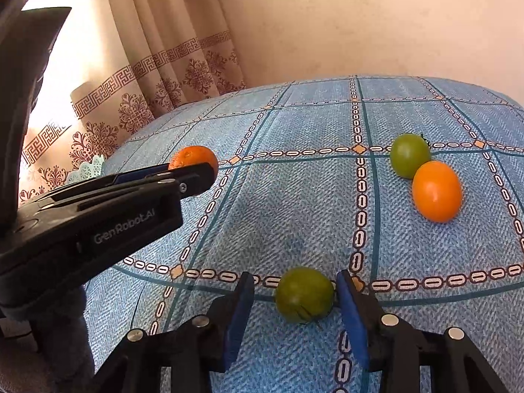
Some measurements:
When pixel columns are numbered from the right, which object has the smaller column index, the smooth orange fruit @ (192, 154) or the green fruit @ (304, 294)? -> the green fruit
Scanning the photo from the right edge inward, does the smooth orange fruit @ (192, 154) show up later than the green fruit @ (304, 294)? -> yes
